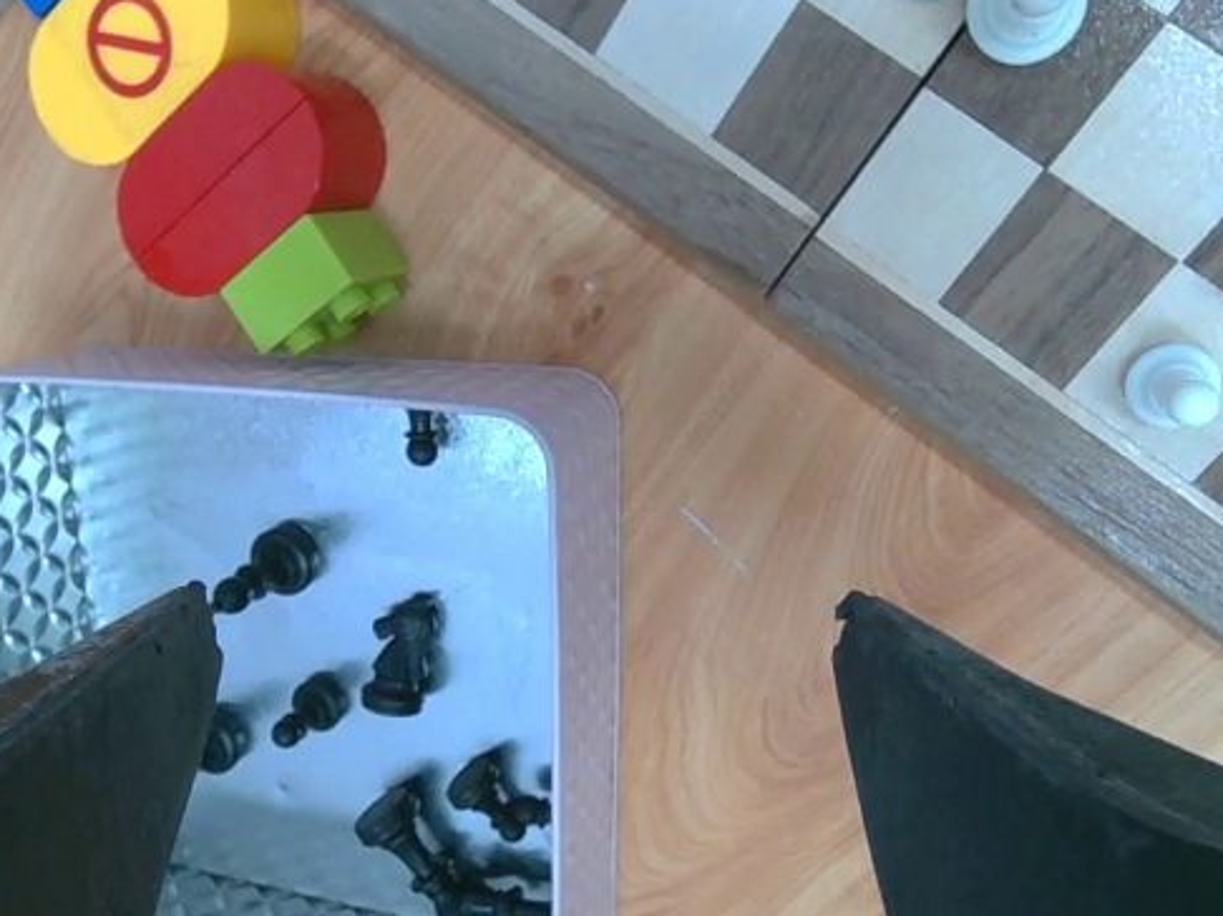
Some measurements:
Looking at the picture, what's the actual width of the green block located at <318, 280> (m)? Number only.
0.027

I'm curious how wide the red block located at <268, 154> is. Use m. Number only.
0.037

I'd like the real length of the red block located at <268, 154>, please. Use m. Number only.
0.067

How long is the green block located at <318, 280>, measured along its longest visible side (m)? Number only.
0.043

Compute the depth of the board in camera coordinates. Use m. Number only.
0.208

